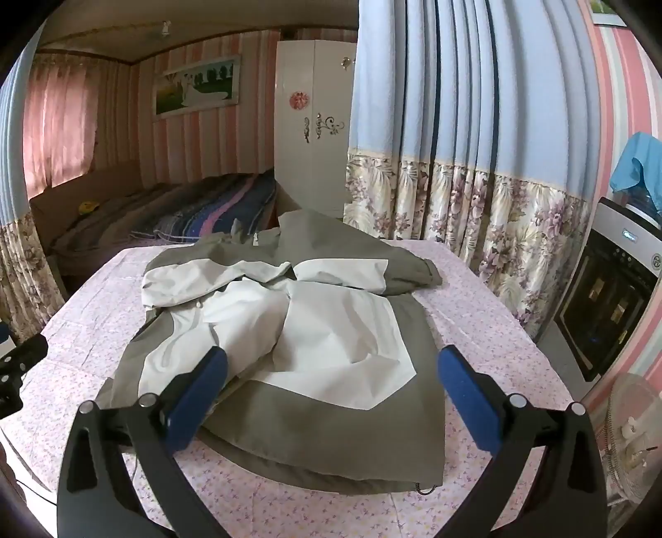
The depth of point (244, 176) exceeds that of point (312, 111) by 0.54 m.
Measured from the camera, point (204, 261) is 0.46 m away.
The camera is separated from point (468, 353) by 0.33 m.
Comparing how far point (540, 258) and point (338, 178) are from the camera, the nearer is point (540, 258).
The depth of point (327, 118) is 2.29 m.
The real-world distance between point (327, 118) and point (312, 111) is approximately 0.18 m.
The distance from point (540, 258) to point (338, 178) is 2.31 m.
